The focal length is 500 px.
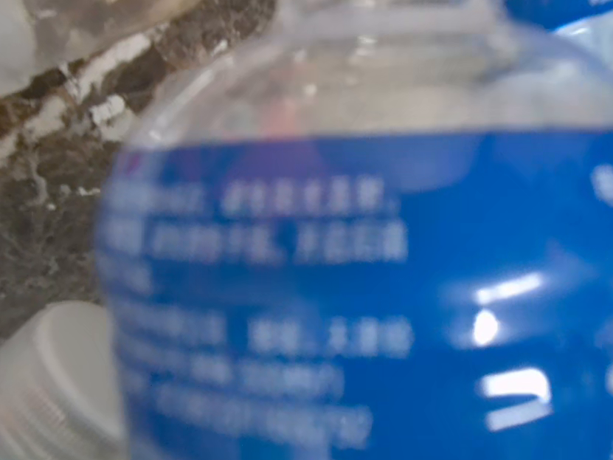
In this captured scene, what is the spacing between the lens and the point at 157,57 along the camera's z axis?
14.0cm

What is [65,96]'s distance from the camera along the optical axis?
5.59 inches

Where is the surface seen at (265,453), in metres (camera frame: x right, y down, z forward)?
(-0.003, 0.019, 0.049)

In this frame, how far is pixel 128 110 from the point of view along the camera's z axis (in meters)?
0.14

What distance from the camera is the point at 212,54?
0.14 m

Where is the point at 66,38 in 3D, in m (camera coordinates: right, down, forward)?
(-0.047, -0.036, 0.109)

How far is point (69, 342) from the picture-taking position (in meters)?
0.11

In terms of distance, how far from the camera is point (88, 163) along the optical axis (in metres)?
0.14

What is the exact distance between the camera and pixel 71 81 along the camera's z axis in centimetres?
14.2

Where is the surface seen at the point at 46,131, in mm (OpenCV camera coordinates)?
(-65, -24, 143)

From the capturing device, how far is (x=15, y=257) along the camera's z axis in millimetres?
144

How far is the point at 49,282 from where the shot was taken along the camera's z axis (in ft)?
0.47
